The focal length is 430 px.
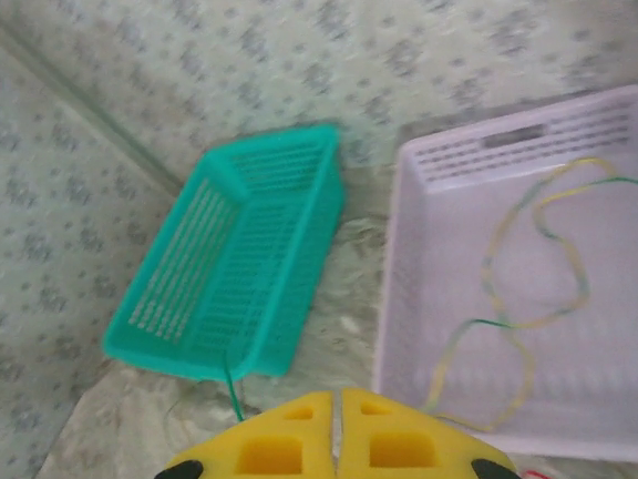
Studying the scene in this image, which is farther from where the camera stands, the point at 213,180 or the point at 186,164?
the point at 186,164

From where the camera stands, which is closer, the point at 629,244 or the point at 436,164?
the point at 629,244

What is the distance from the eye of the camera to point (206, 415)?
1.781 ft

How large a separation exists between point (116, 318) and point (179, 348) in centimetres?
9.9

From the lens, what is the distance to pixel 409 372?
428 millimetres

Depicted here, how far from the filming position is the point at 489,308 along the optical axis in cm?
43.8

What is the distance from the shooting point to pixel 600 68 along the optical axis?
16.28 inches

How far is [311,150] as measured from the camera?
0.612 meters

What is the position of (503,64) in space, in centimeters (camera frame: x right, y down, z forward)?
(19.3, -18.2, 44.6)

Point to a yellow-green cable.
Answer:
(507, 327)

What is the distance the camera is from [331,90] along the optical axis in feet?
1.821

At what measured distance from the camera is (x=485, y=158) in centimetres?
50.5

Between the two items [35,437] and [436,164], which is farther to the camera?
[35,437]

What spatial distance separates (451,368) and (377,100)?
0.332 metres

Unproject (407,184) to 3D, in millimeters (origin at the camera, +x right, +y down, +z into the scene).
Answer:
(104, -65, 508)

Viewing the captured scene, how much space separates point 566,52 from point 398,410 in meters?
0.456

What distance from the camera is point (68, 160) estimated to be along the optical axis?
731 millimetres

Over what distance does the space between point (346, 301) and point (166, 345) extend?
268 mm
